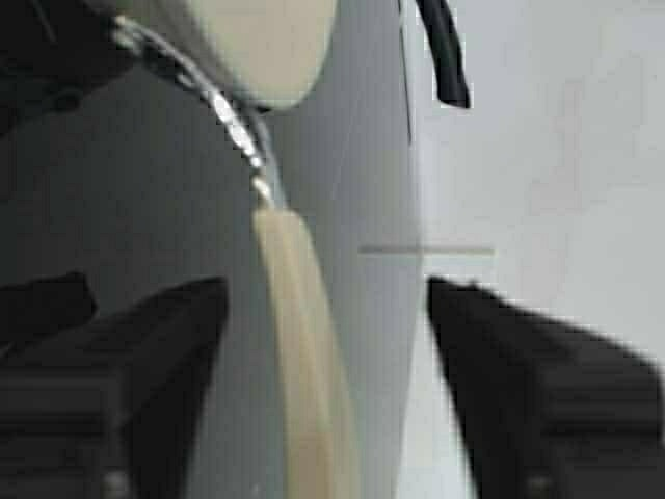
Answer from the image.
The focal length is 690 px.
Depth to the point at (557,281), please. 95.5 cm
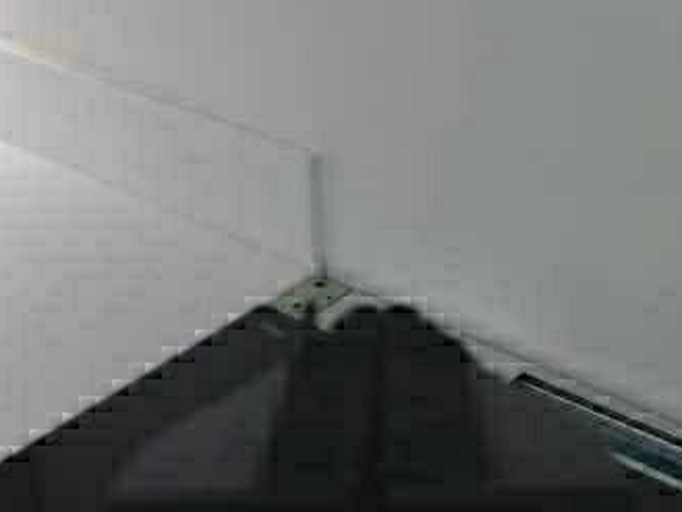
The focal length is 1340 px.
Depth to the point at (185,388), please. 94.0 cm
